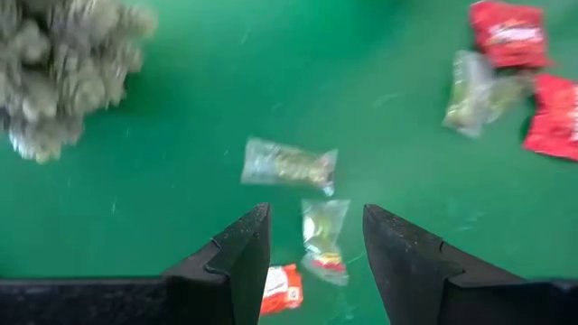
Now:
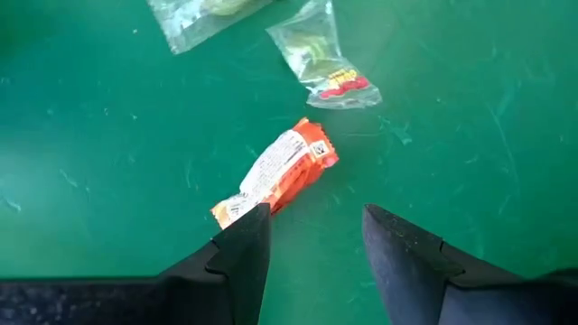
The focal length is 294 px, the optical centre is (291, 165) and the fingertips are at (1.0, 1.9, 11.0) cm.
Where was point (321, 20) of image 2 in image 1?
[336, 214]
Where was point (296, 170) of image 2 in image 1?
[271, 299]
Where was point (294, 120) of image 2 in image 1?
[287, 261]
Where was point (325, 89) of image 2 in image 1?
[316, 259]
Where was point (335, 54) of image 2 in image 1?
[333, 240]
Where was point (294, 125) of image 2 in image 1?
[285, 265]
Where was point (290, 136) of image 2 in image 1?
[278, 273]
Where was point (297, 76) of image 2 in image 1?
[304, 237]
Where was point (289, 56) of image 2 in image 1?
[307, 223]
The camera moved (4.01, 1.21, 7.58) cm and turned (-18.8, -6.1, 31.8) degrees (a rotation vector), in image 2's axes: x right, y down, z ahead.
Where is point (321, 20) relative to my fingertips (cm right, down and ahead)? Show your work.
Match in image 1: (336, 214)
Lens distortion: small
Without the rotation = (336, 214) rotated by (18.8, 6.1, -31.8) degrees = (361, 80)
Shift in y = 80 − 20 = 60 px
Pixels from centre = 80 − 165 = -85 px
Depth = (focal length × move down − pixels from centre × move ahead) / shift = (294 × 1.21 − (-85) × 7.58) / 60 = (355.74 − (-644.3)) / 60 = 1000.04 / 60 = 16.7 cm
Right of the camera = (x − centre x) × depth / focal length = (321 − 291) × 16.7 / 294 = 1.7 cm
Down from the camera = (y − centre y) × depth / focal length = (20 − 165) × 16.7 / 294 = -8.2 cm
From the fingertips = (right, down, depth) − fingertips = (1.7, -8.2, 16.7) − (1.0, 1.9, 11.0) = (0.7, -10.1, 5.7) cm
Between the fingers? no
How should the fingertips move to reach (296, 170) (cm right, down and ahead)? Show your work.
Match in image 1: (271, 299)
Lens distortion: small
Without the rotation = (271, 299) rotated by (18.8, 6.1, -31.8) degrees = (344, 183)
Shift in x = 344 − 296 = 48 px
Pixels from centre = 344 − 291 = 53 px
Depth = (focal length × move right − pixels from centre × move ahead) / shift = (294 × 4.01 − 53 × 7.58) / 48 = (1178.94 − 401.74) / 48 = 777.2 / 48 = 16.2 cm
Right of the camera = (x − centre x) × depth / focal length = (296 − 291) × 16.2 / 294 = 0.3 cm
Down from the camera = (y − centre y) × depth / focal length = (170 − 165) × 16.2 / 294 = 0.3 cm
From the fingertips = (right, down, depth) − fingertips = (0.3, 0.3, 16.2) − (1.0, 1.9, 11.0) = (-0.7, -1.6, 5.2) cm
Between the fingers? no
